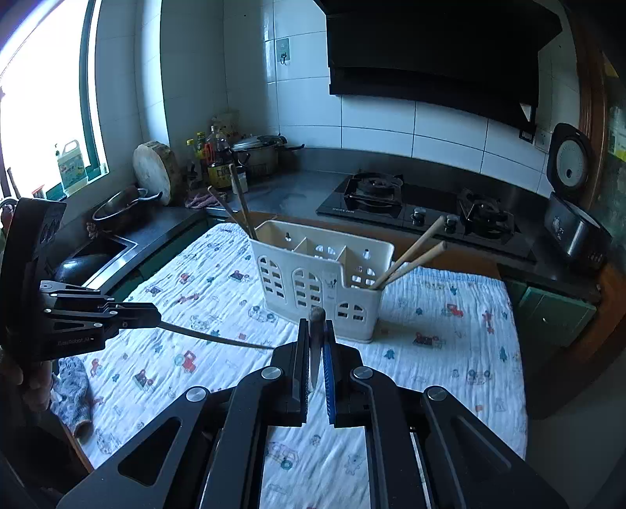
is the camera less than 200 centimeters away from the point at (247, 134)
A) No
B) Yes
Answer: B
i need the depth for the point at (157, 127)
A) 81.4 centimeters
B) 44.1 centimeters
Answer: A
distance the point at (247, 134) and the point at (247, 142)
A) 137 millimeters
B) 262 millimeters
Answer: B
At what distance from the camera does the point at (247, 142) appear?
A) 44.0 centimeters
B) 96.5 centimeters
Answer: B
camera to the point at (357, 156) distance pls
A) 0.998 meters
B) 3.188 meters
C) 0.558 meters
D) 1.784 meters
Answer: A
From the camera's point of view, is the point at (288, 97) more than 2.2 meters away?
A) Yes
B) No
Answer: B
